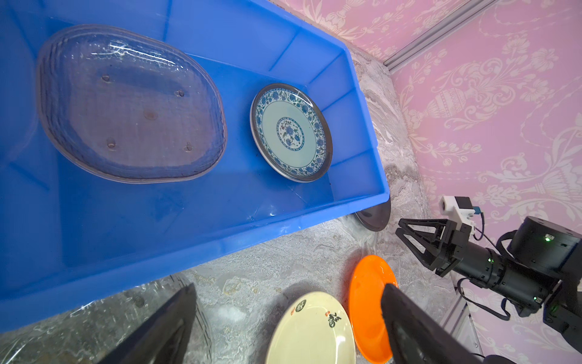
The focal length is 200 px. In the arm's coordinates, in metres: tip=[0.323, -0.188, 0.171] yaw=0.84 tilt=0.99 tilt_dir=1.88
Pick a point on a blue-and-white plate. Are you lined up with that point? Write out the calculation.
Blue-and-white plate: pixel (291, 132)
Spot straight below the gripper: (197, 273)
Offset right in the image ≈ 0.110 m
Offset up in the image ≈ 0.189 m
Image right, in the arm's axes = (cos(yaw), sin(yaw)) = (cos(0.84), sin(0.84)) = (0.667, 0.745)
Image up, in the arm's axes = (-sin(yaw), cos(yaw)) = (-0.745, 0.667)
Move = offset right * image right + offset up * image up = 0.110 * (0.667, 0.745) + 0.189 * (-0.745, 0.667) = (-0.067, 0.208) m
Goal = tip + move = (0.323, -0.188) + (-0.067, 0.208) = (0.256, 0.020) m
Distance to move = sqrt((-0.067)^2 + 0.208^2) = 0.219 m
Lined up (within 0.02 m)? 0.219 >= 0.02, so no
